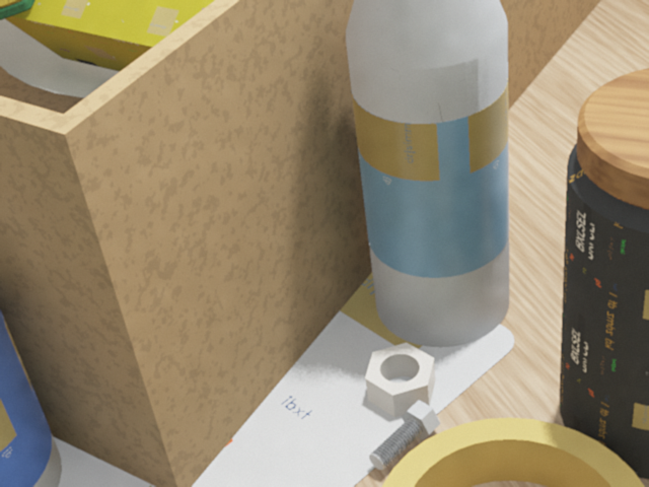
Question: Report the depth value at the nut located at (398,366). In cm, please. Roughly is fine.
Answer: 45 centimetres

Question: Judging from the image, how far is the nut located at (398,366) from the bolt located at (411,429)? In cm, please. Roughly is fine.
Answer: 4 centimetres

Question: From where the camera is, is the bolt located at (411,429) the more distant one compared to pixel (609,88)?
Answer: yes

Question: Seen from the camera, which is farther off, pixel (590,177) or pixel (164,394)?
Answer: pixel (164,394)

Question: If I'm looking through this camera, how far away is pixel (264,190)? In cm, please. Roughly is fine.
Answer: 41 centimetres

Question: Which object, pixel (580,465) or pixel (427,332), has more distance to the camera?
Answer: pixel (427,332)

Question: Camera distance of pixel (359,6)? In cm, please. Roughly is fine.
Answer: 39 centimetres

